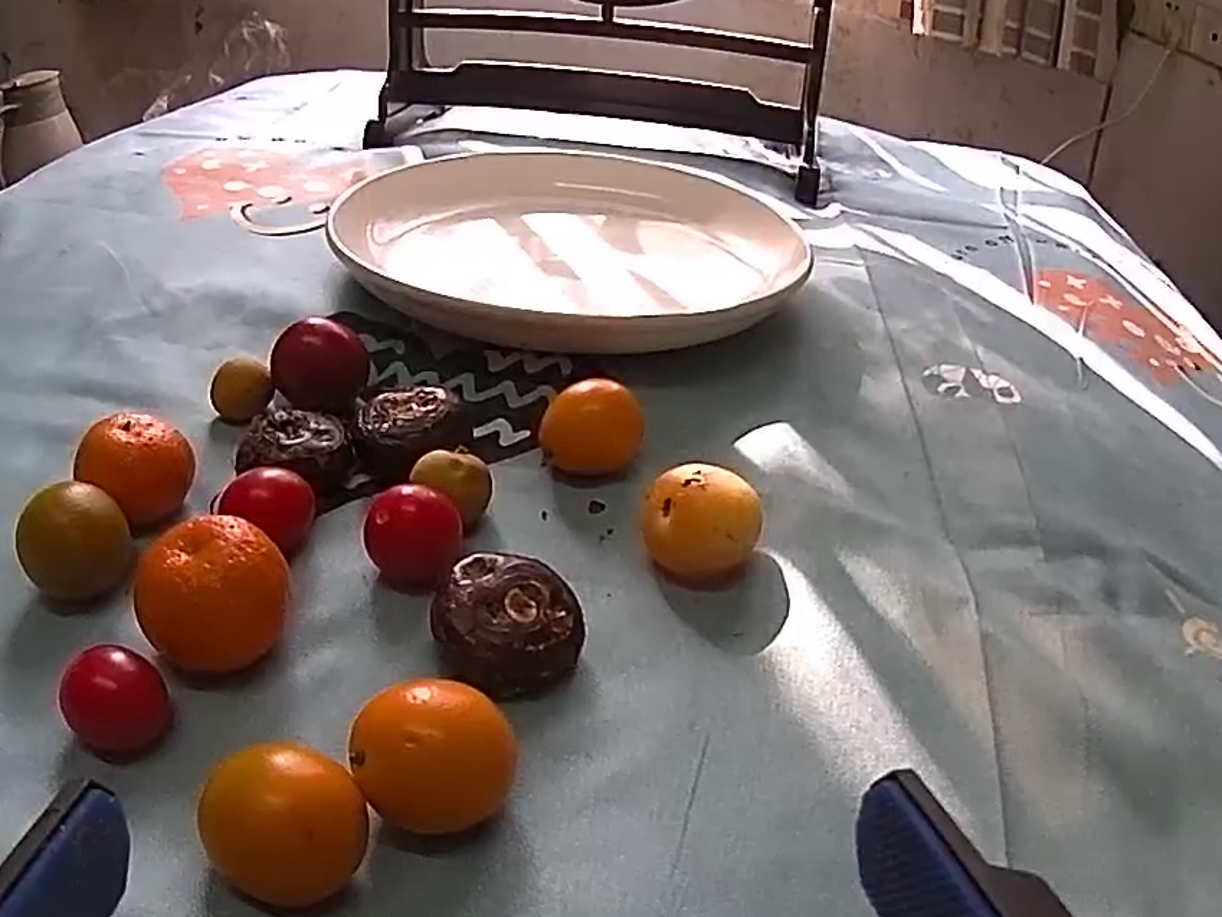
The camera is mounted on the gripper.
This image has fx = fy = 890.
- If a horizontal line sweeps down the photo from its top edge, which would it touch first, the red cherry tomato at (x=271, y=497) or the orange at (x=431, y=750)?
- the red cherry tomato
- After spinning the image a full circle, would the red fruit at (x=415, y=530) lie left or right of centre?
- left
